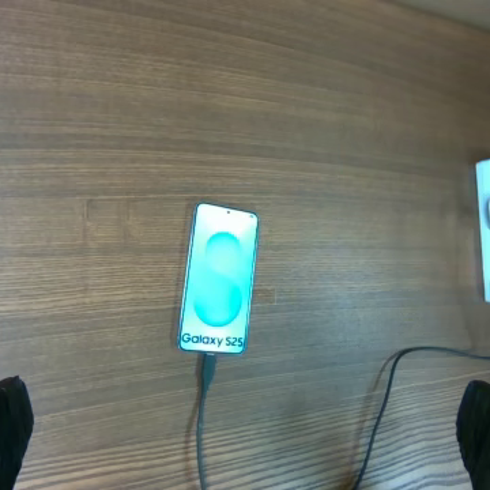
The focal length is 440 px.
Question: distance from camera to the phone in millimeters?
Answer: Its depth is about 443 mm.

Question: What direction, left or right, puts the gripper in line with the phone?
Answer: Left, I think.

